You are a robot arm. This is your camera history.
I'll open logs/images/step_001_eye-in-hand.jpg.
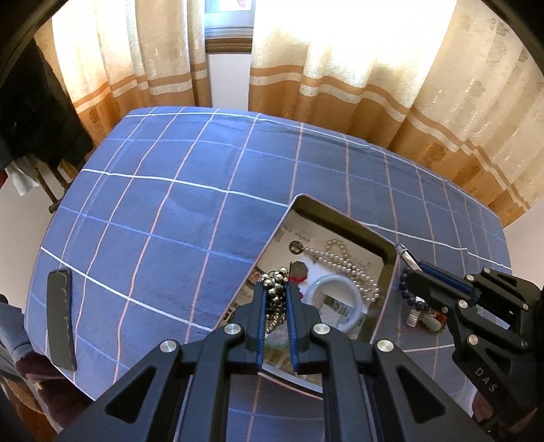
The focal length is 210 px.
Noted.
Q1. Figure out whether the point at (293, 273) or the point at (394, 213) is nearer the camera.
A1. The point at (293, 273).

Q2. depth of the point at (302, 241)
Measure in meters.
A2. 0.270 m.

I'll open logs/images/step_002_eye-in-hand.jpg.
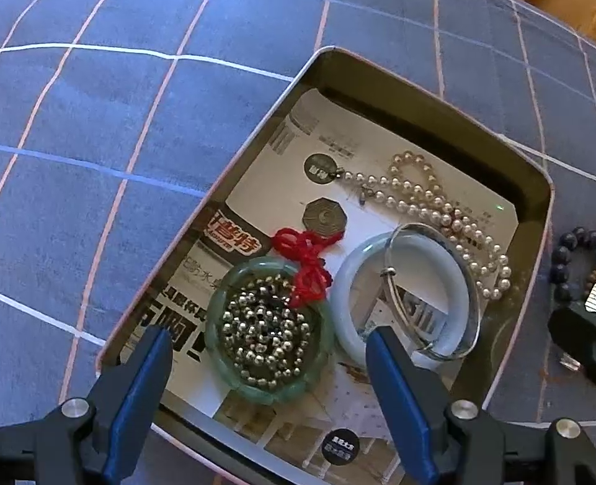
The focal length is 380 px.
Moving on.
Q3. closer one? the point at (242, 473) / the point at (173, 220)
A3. The point at (242, 473).

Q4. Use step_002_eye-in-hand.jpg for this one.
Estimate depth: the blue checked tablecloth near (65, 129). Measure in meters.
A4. 0.202 m.

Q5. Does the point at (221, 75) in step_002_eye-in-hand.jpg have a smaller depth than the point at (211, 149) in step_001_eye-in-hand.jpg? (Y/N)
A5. Y.

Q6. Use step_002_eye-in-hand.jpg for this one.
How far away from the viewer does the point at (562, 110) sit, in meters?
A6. 0.250 m.

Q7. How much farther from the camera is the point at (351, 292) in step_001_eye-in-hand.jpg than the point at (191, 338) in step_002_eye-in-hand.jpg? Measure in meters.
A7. 0.061 m.

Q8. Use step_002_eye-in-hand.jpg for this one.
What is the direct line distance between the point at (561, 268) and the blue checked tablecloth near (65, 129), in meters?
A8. 0.327 m.

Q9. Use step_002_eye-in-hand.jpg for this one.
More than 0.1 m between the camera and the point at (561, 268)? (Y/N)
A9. Y.

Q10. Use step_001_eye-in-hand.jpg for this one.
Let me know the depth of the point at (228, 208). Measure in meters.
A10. 0.278 m.

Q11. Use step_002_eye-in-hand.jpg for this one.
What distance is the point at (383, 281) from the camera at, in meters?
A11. 0.195 m.

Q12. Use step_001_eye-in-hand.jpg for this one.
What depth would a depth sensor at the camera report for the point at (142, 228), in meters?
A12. 0.250 m.

